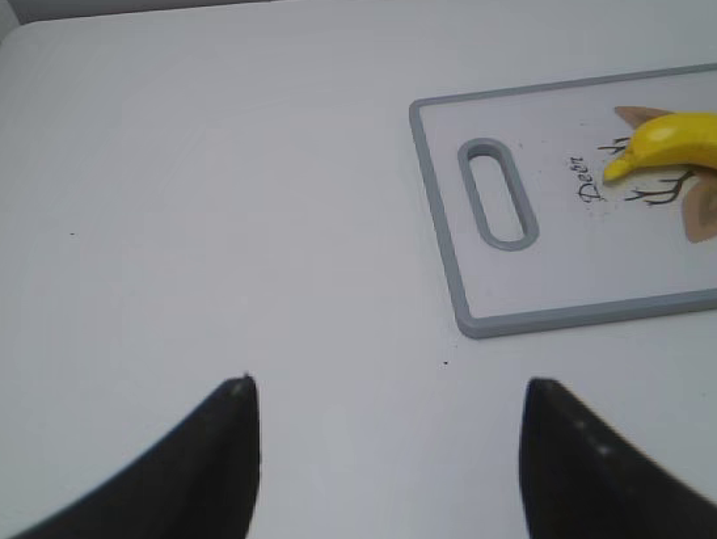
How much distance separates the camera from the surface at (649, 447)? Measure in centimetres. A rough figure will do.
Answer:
It's about 9cm away.
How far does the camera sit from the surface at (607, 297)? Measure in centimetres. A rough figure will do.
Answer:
About 40cm from the camera.
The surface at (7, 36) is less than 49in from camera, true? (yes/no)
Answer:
Yes.
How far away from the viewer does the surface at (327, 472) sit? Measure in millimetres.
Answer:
About 350mm from the camera.
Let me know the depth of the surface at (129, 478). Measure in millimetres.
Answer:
Roughly 86mm.
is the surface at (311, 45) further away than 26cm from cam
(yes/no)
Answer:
Yes.
